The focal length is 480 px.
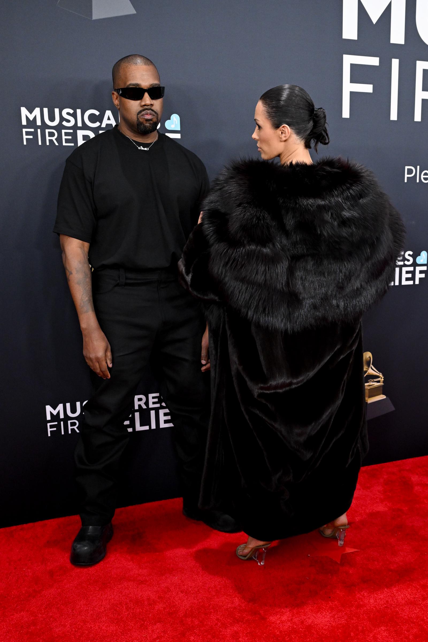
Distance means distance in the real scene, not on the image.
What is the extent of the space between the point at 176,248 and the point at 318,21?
53.5 inches

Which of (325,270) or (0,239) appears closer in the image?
(325,270)

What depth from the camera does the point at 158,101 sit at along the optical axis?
1862mm

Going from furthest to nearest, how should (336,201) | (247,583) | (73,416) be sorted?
(73,416)
(247,583)
(336,201)

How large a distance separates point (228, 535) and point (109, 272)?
127cm

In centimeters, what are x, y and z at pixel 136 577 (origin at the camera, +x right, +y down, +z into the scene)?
(-30, 101, 190)

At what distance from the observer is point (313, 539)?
2111mm

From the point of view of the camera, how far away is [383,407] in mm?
2758

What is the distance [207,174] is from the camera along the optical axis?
7.52 ft

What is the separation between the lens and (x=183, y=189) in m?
2.00

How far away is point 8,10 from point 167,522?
90.3 inches

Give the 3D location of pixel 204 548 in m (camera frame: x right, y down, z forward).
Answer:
(-0.04, 0.98, 2.08)

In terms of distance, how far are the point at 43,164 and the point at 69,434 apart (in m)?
1.23

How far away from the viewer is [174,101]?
2.18 m

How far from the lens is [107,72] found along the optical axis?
2061 mm

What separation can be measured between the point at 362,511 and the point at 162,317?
1.35 m

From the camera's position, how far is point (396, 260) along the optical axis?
1.71 m

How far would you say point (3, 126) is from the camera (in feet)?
6.50

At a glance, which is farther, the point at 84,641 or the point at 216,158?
the point at 216,158

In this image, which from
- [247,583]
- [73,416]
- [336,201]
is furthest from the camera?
[73,416]

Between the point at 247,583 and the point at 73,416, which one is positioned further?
the point at 73,416

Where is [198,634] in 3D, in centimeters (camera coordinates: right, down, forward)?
(-5, 105, 162)

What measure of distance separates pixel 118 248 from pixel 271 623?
57.9 inches
